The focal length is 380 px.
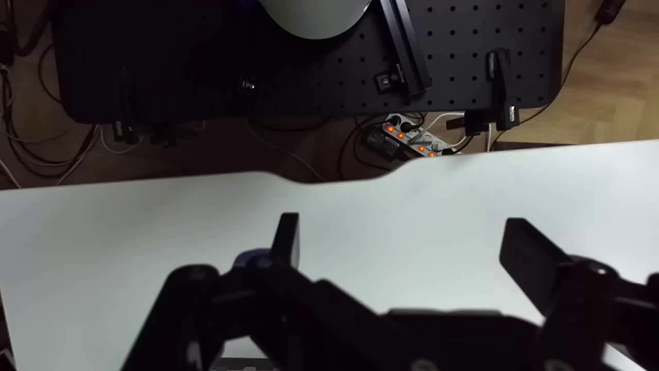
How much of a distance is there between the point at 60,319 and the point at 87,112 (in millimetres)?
373

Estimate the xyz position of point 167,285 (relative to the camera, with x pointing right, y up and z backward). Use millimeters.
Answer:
(-44, -27, -103)

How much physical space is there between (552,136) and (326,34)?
4.041 feet

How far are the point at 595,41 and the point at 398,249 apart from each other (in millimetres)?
1299

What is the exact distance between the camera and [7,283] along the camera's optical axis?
0.656 metres

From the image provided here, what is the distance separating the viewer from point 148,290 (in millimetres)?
656

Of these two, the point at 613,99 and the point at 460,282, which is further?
the point at 613,99

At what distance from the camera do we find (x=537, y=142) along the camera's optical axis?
1.426 metres

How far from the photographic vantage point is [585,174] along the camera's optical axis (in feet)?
2.061

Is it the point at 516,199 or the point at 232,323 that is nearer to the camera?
the point at 232,323

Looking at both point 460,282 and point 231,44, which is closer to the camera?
point 231,44

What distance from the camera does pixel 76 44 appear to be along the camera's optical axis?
557 millimetres

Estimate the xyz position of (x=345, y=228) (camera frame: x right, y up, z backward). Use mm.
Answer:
(24, -69, -641)

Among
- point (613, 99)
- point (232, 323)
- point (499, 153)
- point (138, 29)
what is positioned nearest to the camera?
point (232, 323)

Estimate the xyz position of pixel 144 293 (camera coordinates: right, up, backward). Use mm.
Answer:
(-325, -184, -656)

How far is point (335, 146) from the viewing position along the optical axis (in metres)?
1.447

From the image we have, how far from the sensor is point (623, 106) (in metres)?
1.414

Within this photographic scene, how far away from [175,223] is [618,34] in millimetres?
1629

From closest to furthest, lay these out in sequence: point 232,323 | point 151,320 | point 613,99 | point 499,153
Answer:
1. point 151,320
2. point 232,323
3. point 499,153
4. point 613,99

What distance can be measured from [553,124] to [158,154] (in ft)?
4.932

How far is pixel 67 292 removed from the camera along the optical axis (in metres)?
0.657

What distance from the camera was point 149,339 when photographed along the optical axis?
3.28 inches

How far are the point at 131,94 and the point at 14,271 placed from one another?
1.280 feet
